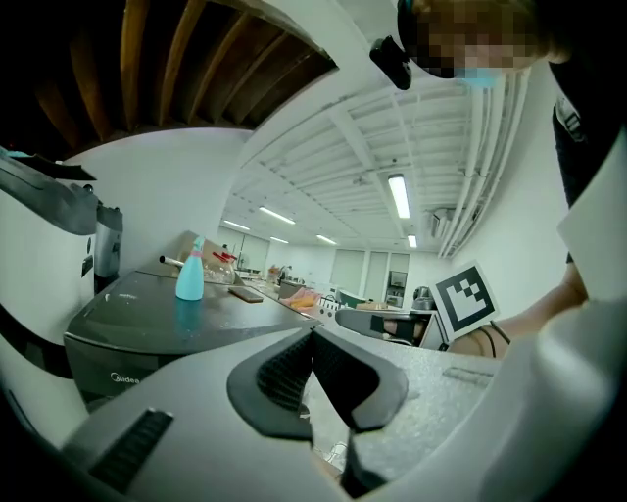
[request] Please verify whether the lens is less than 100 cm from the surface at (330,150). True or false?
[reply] false
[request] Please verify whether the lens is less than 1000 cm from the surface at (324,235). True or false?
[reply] true
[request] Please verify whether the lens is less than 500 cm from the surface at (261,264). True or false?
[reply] false
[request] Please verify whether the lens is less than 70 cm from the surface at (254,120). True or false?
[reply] false
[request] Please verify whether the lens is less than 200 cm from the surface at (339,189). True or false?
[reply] false
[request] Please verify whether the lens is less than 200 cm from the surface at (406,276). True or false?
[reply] false
